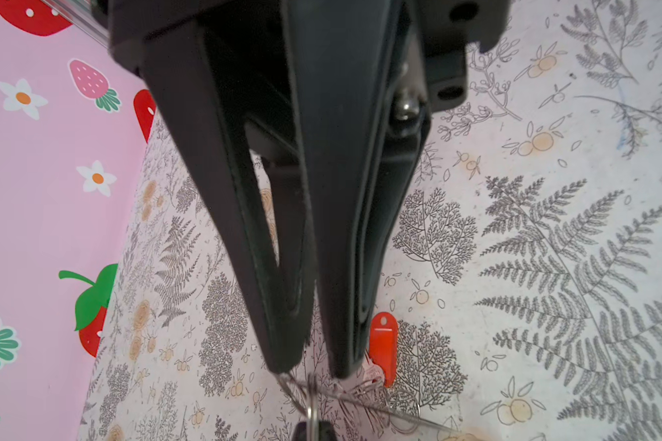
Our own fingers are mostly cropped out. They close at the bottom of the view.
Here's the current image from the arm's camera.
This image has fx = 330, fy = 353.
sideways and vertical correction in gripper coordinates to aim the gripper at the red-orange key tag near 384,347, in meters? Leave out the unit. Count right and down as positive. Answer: [0.051, 0.080]
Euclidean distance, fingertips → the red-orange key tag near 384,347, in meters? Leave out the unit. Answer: 0.155
